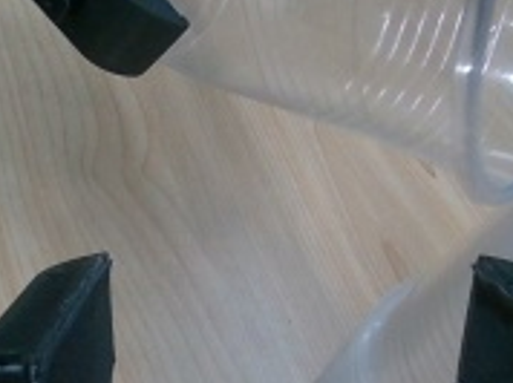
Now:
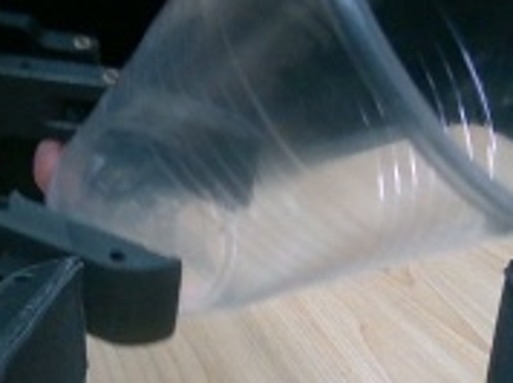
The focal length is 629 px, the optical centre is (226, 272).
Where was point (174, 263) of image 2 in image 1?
moved
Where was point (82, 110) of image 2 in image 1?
out of view
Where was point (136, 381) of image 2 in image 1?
[72, 117]
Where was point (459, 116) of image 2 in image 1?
out of view
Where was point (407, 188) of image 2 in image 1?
moved
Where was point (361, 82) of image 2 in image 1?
out of view
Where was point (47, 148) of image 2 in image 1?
out of view
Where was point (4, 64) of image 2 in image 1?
out of view
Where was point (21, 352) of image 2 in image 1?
on the gripper
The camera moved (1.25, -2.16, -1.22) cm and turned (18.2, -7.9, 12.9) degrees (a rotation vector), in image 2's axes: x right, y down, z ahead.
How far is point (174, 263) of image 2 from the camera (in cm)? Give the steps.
Match in image 1: it moved, so can't triangulate
Depth ~ 11.8 cm
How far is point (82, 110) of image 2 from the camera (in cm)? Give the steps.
Match in image 1: out of view, so can't triangulate
Depth ~ 17.4 cm
